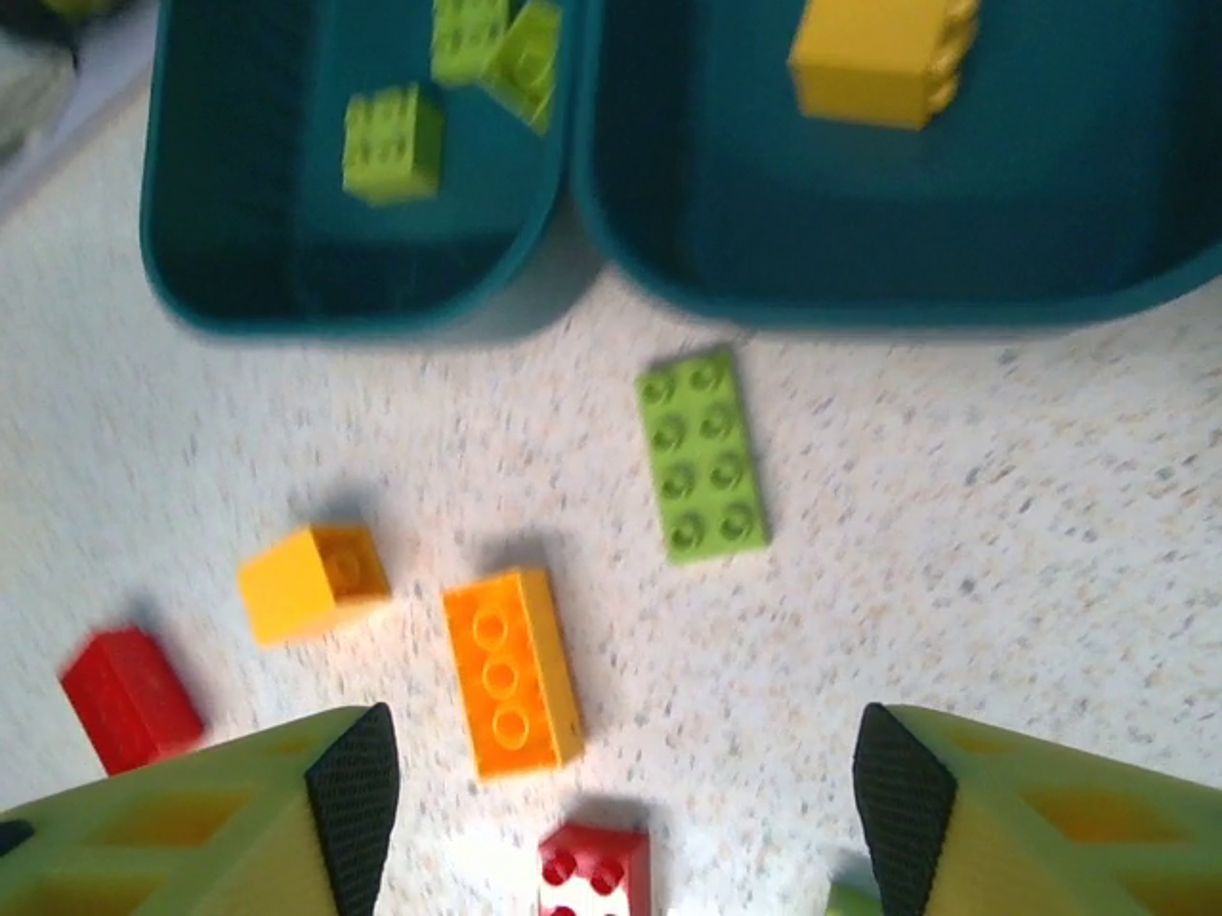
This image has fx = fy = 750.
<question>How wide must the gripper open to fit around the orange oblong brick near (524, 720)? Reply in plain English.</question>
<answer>3.6 cm, roughly.</answer>
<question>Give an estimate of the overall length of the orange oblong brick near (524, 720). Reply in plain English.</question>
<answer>6.2 cm.</answer>
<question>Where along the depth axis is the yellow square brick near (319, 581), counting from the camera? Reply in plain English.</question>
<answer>It's 26.1 cm away.</answer>
